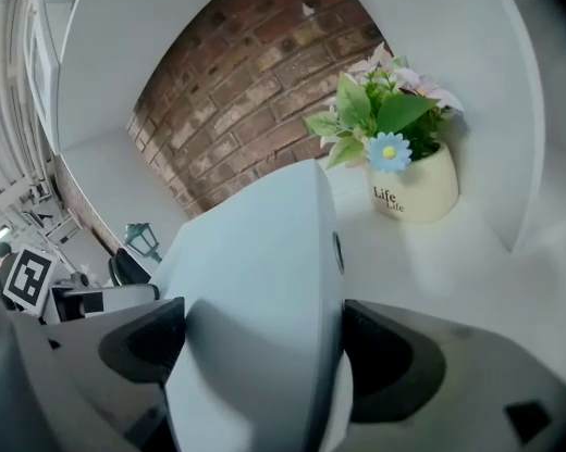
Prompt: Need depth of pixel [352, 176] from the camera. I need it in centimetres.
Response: approximately 30.2 centimetres

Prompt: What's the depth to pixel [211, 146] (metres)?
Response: approximately 0.437 metres

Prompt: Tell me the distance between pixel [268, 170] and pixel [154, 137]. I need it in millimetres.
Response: approximately 461 millimetres

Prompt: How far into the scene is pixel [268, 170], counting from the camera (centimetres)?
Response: approximately 44.8 centimetres

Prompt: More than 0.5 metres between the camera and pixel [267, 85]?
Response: no

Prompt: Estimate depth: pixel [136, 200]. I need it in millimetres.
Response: approximately 398 millimetres

